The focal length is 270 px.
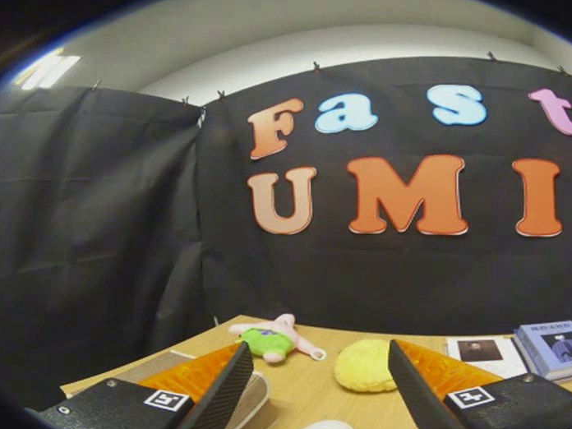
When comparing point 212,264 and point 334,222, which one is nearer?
point 334,222

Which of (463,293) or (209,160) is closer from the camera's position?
(463,293)

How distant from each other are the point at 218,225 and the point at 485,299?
0.971 meters

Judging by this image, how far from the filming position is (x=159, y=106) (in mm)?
995

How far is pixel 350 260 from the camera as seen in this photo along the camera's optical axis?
30.07 inches

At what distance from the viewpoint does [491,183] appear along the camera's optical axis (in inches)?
22.26

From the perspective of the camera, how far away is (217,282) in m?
1.054

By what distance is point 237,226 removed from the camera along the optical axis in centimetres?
99.9

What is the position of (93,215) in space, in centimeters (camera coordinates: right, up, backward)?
(-69.0, 2.8, -78.3)

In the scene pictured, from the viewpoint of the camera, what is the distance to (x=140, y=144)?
940 mm

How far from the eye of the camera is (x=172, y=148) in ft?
3.449

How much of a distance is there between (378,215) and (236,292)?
2.086 ft

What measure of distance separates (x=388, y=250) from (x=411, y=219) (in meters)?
0.118

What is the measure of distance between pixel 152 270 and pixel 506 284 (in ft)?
4.045

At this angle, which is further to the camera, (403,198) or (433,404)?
(403,198)

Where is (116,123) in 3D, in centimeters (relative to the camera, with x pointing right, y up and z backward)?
(-66.7, 43.0, -84.2)

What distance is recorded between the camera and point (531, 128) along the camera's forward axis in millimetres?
493
